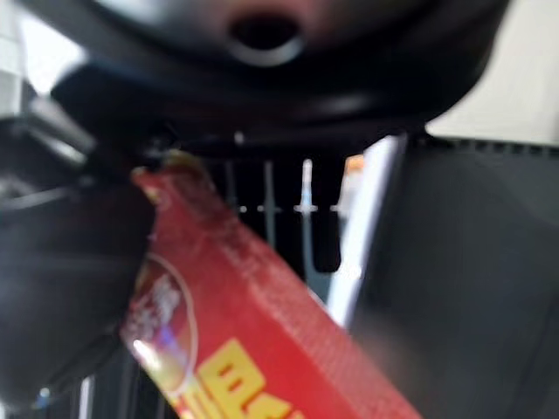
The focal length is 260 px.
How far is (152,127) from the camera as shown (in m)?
0.060

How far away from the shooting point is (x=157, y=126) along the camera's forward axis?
60 mm

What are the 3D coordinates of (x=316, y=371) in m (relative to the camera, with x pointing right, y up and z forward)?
(0.012, -0.047, 0.082)

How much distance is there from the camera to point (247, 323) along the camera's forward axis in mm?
84

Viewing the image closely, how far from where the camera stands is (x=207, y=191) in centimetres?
9.5

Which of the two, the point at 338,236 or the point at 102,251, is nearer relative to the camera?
the point at 102,251

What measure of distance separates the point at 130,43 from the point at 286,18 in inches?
1.09

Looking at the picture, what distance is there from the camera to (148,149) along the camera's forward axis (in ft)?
0.209

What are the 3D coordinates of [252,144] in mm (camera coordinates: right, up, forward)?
(-7, 20, 71)

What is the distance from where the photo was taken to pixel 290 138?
0.222ft

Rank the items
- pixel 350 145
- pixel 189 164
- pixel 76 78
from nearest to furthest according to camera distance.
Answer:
1. pixel 76 78
2. pixel 350 145
3. pixel 189 164

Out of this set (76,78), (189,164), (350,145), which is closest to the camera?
(76,78)

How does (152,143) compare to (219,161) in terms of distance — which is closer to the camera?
(152,143)

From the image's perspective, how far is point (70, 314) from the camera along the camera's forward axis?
6.1 centimetres

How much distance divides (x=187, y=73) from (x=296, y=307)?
0.075 metres

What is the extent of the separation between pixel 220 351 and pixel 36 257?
0.055 meters

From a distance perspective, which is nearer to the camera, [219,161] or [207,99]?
[207,99]

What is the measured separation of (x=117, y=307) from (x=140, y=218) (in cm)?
2.5

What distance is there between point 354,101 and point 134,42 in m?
0.042

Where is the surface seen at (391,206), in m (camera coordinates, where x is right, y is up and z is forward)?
(0.119, 0.013, 0.278)

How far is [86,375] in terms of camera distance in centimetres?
7.7

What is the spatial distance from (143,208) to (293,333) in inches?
2.30

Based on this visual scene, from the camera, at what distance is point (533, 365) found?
15.35 inches
